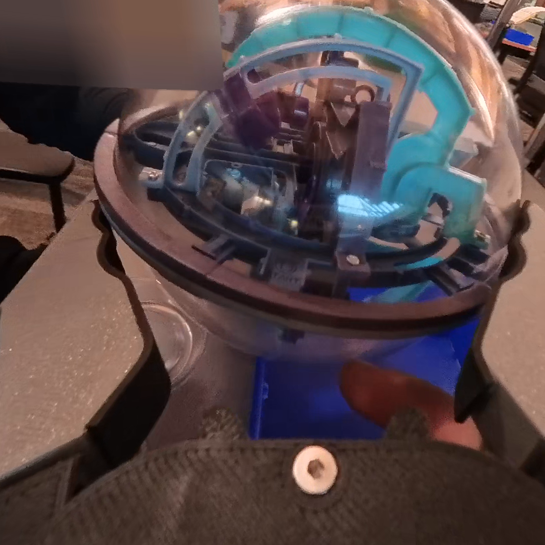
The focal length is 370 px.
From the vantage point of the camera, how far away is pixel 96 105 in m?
0.400

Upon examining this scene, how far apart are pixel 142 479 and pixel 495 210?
106mm

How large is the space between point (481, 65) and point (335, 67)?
0.162ft

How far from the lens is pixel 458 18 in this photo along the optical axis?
0.106m

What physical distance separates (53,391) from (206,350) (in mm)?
249

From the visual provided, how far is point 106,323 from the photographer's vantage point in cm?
8.3

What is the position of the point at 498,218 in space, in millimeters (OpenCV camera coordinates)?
(69, -17, 102)

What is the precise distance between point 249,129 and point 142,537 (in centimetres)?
9.0

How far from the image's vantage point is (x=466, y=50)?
103 millimetres

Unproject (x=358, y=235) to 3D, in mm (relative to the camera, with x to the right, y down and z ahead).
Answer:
(24, -11, 98)

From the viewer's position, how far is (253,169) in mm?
101

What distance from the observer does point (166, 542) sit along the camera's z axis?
1.98 inches

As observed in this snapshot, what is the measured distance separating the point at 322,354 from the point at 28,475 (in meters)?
0.075

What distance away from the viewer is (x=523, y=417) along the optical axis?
0.197 ft

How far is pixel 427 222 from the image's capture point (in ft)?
0.325

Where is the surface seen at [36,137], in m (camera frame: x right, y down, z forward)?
(-0.269, -0.162, 0.438)

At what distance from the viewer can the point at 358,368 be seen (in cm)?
12.9
